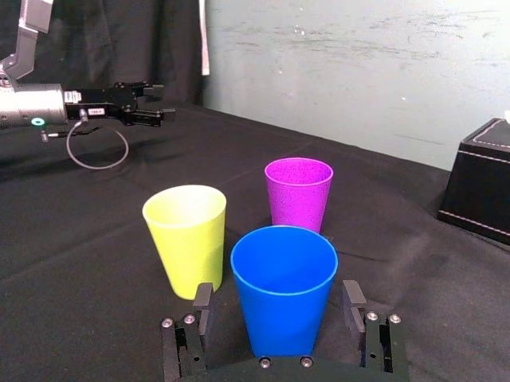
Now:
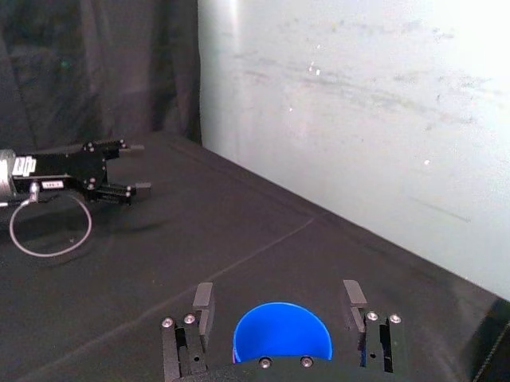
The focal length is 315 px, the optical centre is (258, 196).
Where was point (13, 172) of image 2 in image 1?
[65, 100]
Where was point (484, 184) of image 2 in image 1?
[452, 109]
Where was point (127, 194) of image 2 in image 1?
[158, 116]
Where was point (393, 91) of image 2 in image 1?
[369, 40]
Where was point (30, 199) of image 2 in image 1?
[81, 120]
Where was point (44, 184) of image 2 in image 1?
[89, 110]
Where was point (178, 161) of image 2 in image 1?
[186, 117]
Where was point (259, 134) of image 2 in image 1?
[253, 100]
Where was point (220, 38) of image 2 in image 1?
[209, 15]
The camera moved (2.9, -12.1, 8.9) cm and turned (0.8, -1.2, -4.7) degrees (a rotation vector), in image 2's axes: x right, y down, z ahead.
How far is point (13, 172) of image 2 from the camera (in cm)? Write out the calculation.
Same point in image 1: (65, 100)
Lens distortion: small
With the camera's turn undone = (65, 100) rotated by (-0.8, 1.2, 4.7) degrees = (83, 91)
Disparity in y = 91 − 172 = -81 px
Pixels from centre = 91 − 196 = -105 px
Depth = (focal length × move down − pixels from centre × move ahead) ÷ disparity = (315 × (-12.1) − (-105) × 8.9) ÷ (-81) = (-3811.5 − (-934.5)) ÷ (-81) = -2877 ÷ (-81) = 35.5 cm
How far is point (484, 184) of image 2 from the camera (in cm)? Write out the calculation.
Same point in image 1: (452, 109)
Lens distortion: small
With the camera's turn undone = (452, 109) rotated by (-0.8, 1.2, 4.7) degrees = (467, 129)
Disparity in y = 129 − 184 = -55 px
Pixels from centre = 129 − 196 = -67 px
Depth = (focal length × move down − pixels from centre × move ahead) ÷ disparity = (315 × (-12.1) − (-67) × 8.9) ÷ (-55) = (-3811.5 − (-596.3)) ÷ (-55) = -3215.2 ÷ (-55) = 58.5 cm
